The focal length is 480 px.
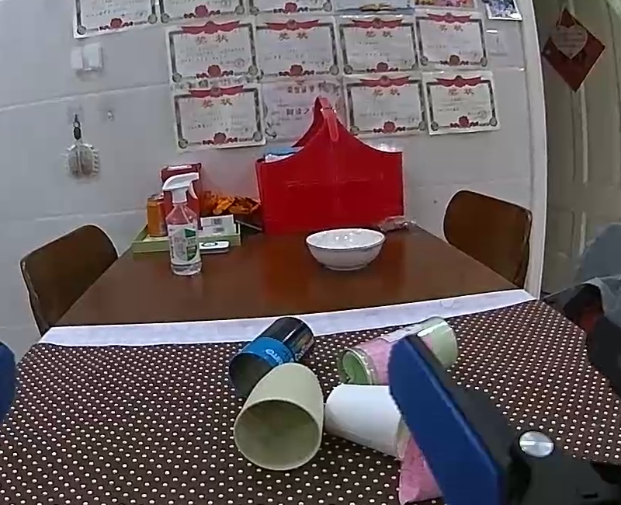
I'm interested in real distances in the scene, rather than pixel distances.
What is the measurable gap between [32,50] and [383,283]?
1.32 m

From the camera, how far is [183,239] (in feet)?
3.29

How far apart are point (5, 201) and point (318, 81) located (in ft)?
3.74

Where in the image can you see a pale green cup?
(279, 426)

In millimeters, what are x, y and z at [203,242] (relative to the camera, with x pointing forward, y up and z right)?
(1232, 25, -279)

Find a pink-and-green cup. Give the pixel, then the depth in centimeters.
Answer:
(443,339), 54.7 centimeters

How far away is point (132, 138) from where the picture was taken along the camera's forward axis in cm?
141.4

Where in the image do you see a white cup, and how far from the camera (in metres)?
[362, 416], 0.429 metres

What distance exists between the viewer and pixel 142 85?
1.38m

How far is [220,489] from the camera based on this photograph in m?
0.40

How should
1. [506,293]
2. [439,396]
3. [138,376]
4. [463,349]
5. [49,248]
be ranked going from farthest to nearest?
[49,248], [506,293], [463,349], [138,376], [439,396]

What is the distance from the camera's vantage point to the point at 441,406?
9.7 centimetres

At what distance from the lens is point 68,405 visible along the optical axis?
50.9 cm

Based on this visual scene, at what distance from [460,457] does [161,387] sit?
1.778 ft

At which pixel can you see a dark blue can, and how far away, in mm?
[272,346], 546 mm

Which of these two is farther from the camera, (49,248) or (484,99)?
(484,99)

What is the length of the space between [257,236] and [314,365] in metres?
0.75

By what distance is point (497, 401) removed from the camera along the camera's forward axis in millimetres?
508

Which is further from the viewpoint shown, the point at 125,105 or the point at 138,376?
the point at 125,105

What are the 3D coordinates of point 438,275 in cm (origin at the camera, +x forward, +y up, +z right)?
(94.0, -4.8, 25.8)

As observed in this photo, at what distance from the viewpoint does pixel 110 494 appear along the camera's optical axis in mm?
374
